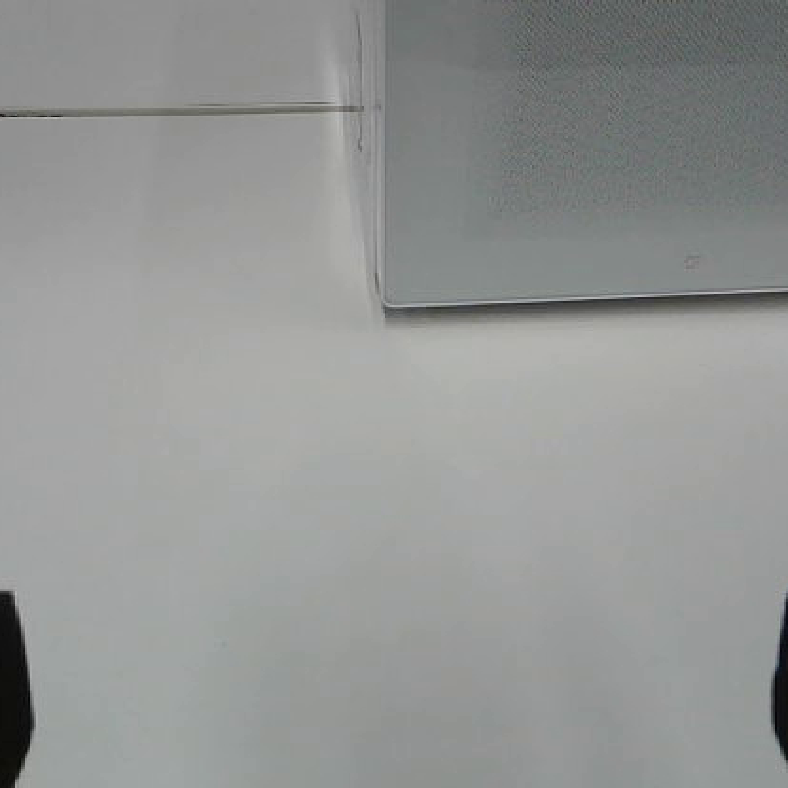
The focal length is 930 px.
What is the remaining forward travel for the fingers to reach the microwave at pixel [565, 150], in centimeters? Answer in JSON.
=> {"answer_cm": 34.2}
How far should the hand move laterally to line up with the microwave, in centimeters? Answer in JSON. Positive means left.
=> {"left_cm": -7.7}
